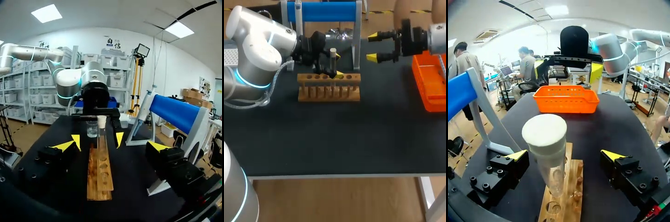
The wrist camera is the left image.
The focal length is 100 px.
The distance between the lens and the rack at (99,173) is 0.20 meters.
Of the point at (176,82) and the point at (83,187), nearest the camera position is the point at (83,187).
Straight-line distance, the point at (83,187) to the rack at (99,173): 0.10 meters.
Checking the point at (184,62) against the point at (87,56), the one with less depth is the point at (87,56).
In this image, the depth of the point at (174,85) is roughly 2.57 meters.
